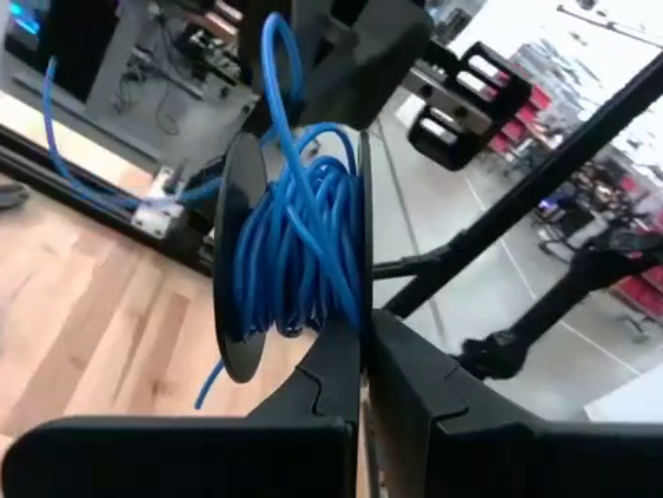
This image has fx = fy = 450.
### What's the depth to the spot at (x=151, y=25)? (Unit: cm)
Estimated at 202.2 cm.

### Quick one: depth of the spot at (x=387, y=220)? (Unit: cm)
It's roughly 332.9 cm from the lens.

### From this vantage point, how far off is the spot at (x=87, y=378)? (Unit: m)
It's 0.482 m away.

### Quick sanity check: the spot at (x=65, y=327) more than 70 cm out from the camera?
no

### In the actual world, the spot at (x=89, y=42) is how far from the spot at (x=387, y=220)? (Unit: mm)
Estimated: 2149 mm.

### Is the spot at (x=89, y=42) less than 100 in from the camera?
yes

